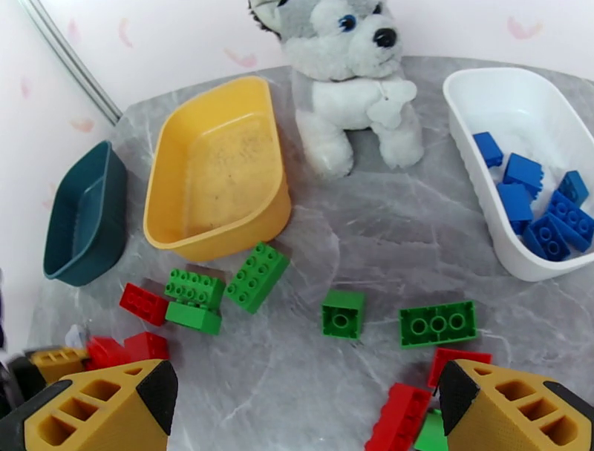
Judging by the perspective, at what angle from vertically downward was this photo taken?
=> About 34 degrees.
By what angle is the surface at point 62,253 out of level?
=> About 83 degrees.
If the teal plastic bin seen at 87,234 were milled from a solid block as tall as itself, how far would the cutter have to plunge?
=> About 2.5 in.
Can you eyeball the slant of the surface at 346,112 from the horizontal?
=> About 85 degrees.
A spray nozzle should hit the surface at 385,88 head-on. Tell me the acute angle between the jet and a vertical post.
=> About 64 degrees.
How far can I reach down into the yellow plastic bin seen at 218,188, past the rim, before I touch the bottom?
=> About 2.4 in.
